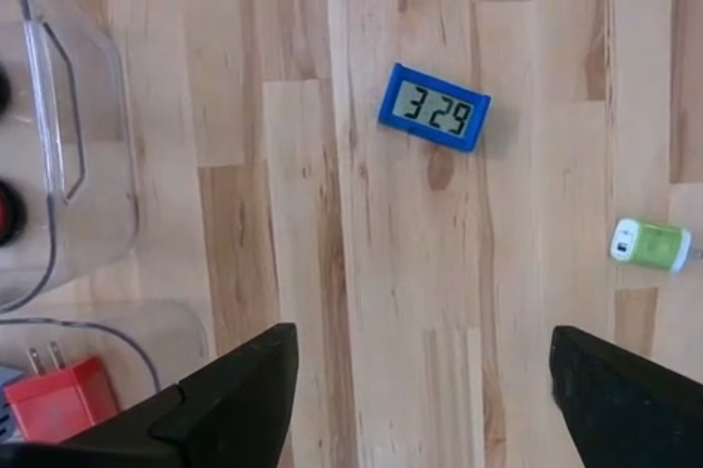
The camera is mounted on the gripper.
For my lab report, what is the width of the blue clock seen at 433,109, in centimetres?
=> 3.6 centimetres
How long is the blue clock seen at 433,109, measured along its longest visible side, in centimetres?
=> 6.3 centimetres
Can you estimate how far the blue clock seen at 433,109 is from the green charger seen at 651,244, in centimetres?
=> 15.9 centimetres
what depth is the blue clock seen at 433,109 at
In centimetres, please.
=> 29.3 centimetres
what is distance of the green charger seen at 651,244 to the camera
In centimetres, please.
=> 29.5 centimetres
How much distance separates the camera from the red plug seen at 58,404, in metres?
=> 0.281 metres
